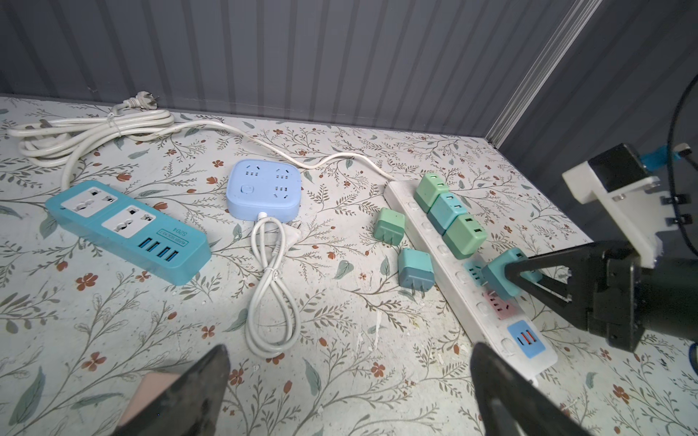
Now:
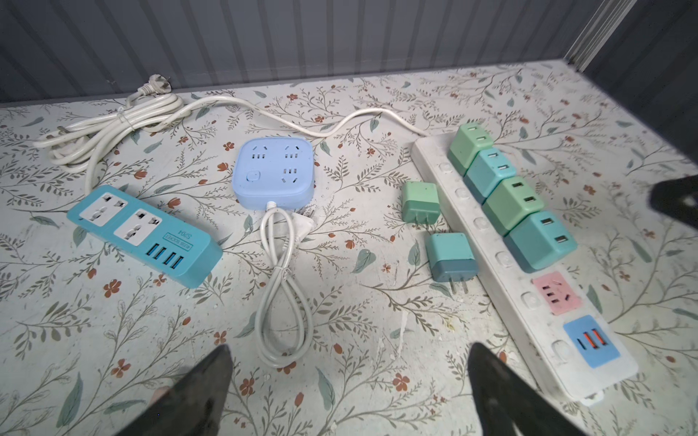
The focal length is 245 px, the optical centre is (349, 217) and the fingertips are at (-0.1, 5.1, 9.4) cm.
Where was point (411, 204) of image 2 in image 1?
[381, 223]
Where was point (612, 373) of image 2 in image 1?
[541, 362]
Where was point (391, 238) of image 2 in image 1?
[366, 252]
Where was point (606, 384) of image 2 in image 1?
[540, 370]
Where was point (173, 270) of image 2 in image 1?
[167, 263]
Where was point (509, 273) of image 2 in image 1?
[466, 287]
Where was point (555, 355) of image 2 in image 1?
[504, 350]
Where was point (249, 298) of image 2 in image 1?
[238, 296]
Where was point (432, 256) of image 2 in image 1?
[401, 266]
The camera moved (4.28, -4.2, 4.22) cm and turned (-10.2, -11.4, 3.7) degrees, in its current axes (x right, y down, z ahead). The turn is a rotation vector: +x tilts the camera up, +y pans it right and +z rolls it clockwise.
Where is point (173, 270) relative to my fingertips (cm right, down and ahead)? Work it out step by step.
In image 1: (167, 263)
Lens distortion: small
Without the rotation = (167, 263) rotated by (10.2, 11.4, -3.7) degrees = (238, 225)
Parallax in x = 238 - 173 = 65 px
Pixels from centre = 238 - 349 = -111 px
Depth = (focal length · move right - pixels from centre · move ahead) / parallax = (245 · 4.28 - (-111) · 4.22) / 65 = (1048.6 - (-468.42)) / 65 = 1517.02 / 65 = 23.3 cm
Right of the camera ≈ -16.7 cm
Down from the camera ≈ 4.7 cm
From the fingertips = (right, down, depth) - fingertips = (-16.7, 4.7, 23.3) - (-0.1, 5.1, 9.4) = (-16.6, -0.4, 13.9) cm
Between the fingers? no
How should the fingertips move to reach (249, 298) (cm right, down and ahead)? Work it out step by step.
In image 1: (238, 296)
Lens distortion: small
Without the rotation = (238, 296) rotated by (10.2, 11.4, -3.7) degrees = (299, 251)
Parallax in x = 299 - 249 = 50 px
Pixels from centre = 299 - 349 = -50 px
Depth = (focal length · move right - pixels from centre · move ahead) / parallax = (245 · 4.28 - (-50) · 4.22) / 50 = (1048.6 - (-211)) / 50 = 1259.6 / 50 = 25.2 cm
Right of the camera ≈ -10.3 cm
Down from the camera ≈ 7.7 cm
From the fingertips = (right, down, depth) - fingertips = (-10.3, 7.7, 25.2) - (-0.1, 5.1, 9.4) = (-10.2, 2.6, 15.8) cm
Between the fingers? no
